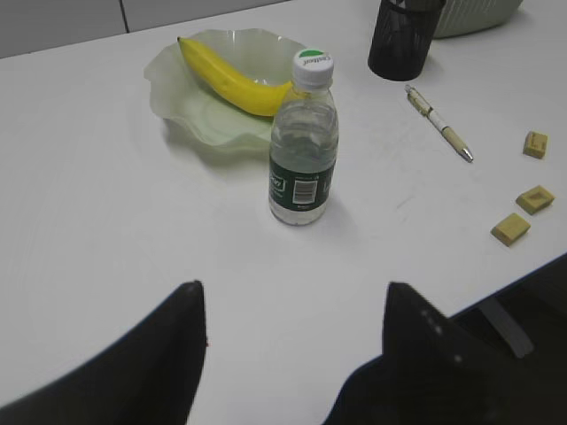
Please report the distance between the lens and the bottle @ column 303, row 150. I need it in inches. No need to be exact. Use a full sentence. The bottle @ column 303, row 150 sits 14 in from the camera.
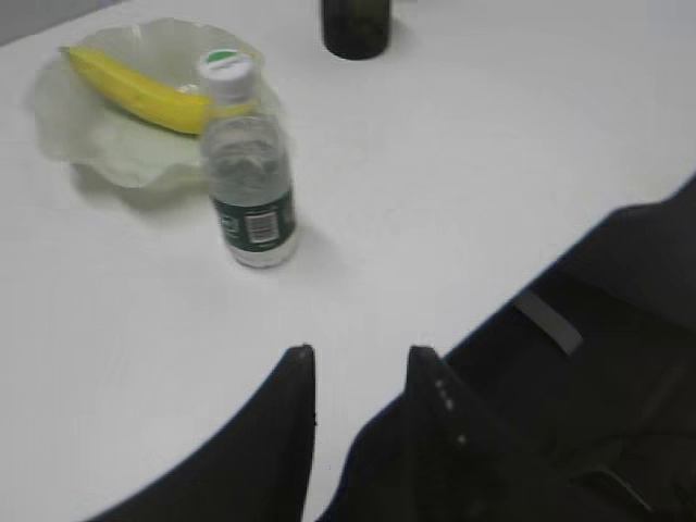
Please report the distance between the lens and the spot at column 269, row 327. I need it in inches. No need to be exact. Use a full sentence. The spot at column 269, row 327 sits 16 in from the camera.
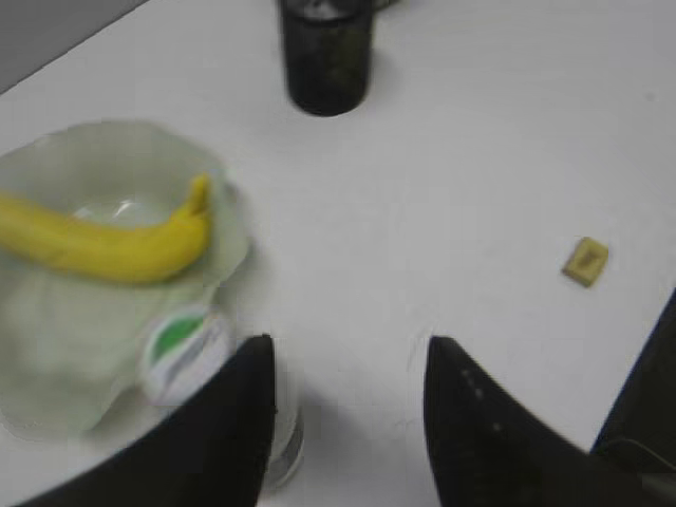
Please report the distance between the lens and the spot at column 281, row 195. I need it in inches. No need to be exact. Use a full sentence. The spot at column 281, row 195 sits 17 in from the camera.
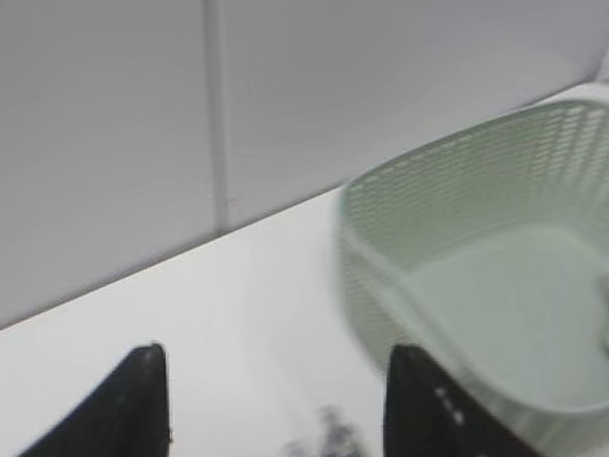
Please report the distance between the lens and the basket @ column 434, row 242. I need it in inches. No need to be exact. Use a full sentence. The basket @ column 434, row 242 sits 17 in from the camera.
